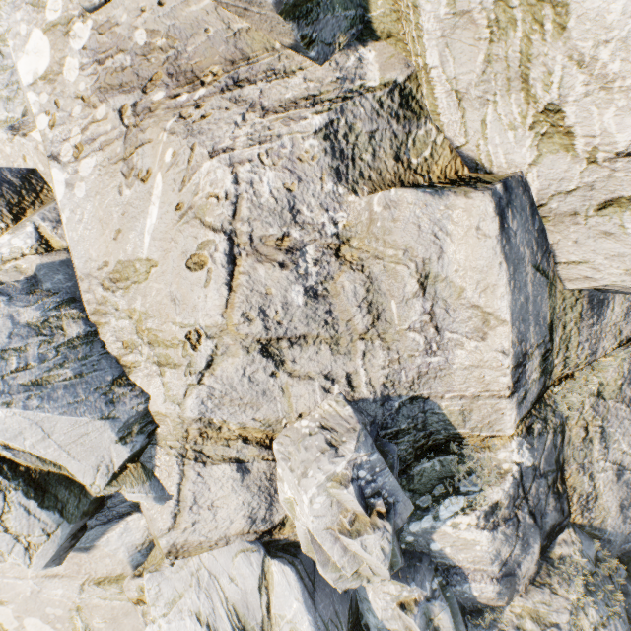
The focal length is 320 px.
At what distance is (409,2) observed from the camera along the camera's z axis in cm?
495

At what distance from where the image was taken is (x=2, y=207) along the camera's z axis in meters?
6.99

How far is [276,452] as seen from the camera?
6629 millimetres

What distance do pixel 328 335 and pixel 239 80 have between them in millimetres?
5130

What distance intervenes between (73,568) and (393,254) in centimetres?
1038

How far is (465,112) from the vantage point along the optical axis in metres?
5.52

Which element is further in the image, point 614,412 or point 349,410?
point 614,412

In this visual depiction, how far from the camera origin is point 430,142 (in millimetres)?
5977

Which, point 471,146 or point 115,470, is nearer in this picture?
point 471,146

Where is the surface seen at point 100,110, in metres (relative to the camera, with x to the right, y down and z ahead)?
(-4.26, -4.05, 6.24)

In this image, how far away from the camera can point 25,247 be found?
689 centimetres

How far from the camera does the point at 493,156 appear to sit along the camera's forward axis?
18.9 feet

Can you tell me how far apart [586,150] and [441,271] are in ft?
9.14

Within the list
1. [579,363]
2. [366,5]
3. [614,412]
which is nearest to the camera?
[366,5]

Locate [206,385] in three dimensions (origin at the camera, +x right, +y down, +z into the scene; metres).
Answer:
(-2.21, 1.41, 6.39)

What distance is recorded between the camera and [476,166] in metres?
6.05

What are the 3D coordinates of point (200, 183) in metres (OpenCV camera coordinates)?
(-2.11, -2.42, 5.79)

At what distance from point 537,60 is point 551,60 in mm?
195

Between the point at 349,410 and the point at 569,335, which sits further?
the point at 569,335

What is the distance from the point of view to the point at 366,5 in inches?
219

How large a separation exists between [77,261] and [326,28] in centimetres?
664

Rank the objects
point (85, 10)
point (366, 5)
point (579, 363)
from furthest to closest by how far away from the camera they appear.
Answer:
point (579, 363), point (85, 10), point (366, 5)

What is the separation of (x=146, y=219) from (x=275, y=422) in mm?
4886
